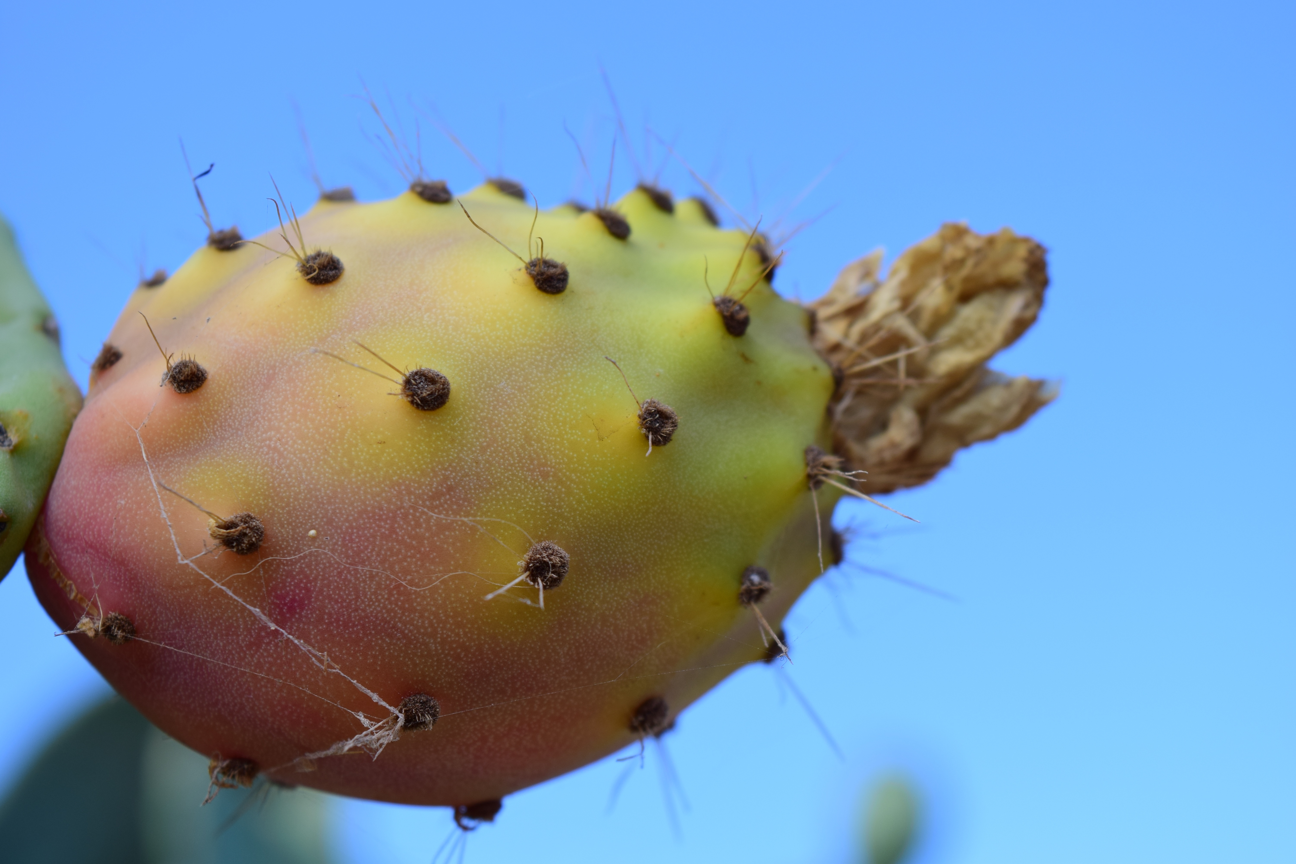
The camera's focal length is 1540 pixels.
How far away does the point at (496,566) sit from the point where this was shot? Report lengths in m.
0.128 metres
How far away does the cactus fruit seen at (478,482) sit from the point where this was shot? Report lengths in m.
0.127 metres
How far away does the point at (637,655) sit from the point where this was shot? Report lengths in m.
0.136 metres
How far away does the point at (500,718) sit from the point where this was shot? Report lengths in m.
0.135 metres
How far away does the point at (312,637) sit from the point where this was shot? Report lengths in m.
0.128 metres
Roughly how far is the cactus fruit seen at (478,482) from the point at (500,718) in the actual scene? Report lengths in m.
0.023 metres
